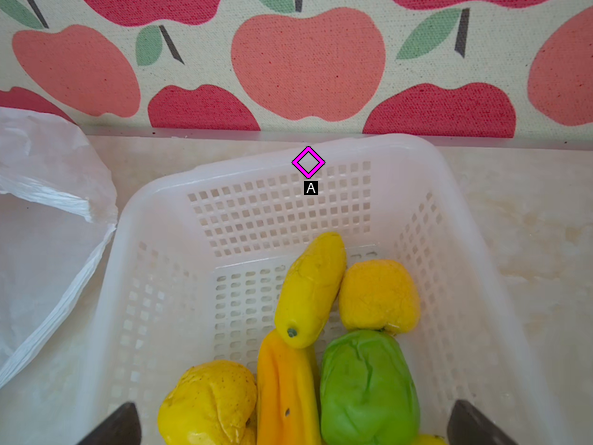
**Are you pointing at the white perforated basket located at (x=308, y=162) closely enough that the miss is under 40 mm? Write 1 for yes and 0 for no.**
1

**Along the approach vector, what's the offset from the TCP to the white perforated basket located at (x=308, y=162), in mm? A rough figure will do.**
203 mm

